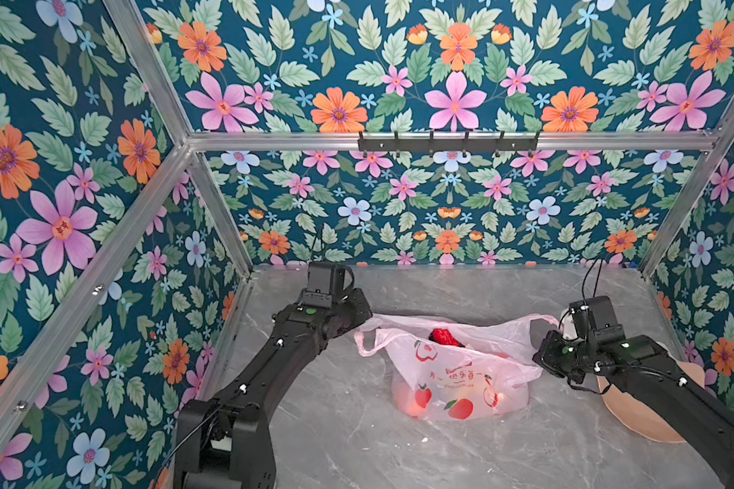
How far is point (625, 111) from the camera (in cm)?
91.3
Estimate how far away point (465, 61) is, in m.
0.833
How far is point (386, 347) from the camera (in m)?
0.819
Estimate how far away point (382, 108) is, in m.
0.905
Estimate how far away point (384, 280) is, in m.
1.230
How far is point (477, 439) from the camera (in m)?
0.913
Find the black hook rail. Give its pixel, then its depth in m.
(431, 144), 0.939 m
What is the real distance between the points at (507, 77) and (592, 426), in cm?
76.3
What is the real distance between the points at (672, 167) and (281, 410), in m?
1.090
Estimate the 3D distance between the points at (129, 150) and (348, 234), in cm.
52.4
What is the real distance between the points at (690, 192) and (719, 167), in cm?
8.0
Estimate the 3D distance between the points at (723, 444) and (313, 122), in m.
0.927
